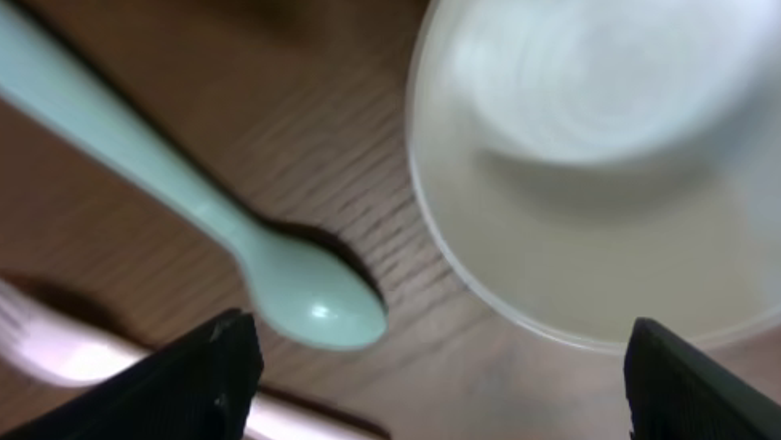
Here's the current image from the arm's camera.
1. Given that the spoon near (x=317, y=303) won't move, must the fork near (x=64, y=352) go left or right to reach it?
Right.
2. After a forward step of 1 in, would the gripper's fingertips sit beyond the fork near (x=64, y=352)? (Y/N)
N.
3. In the direction the gripper is pointing, would moving 3.5 in take the fingertips beyond the spoon near (x=317, y=303)? (Y/N)
Y.
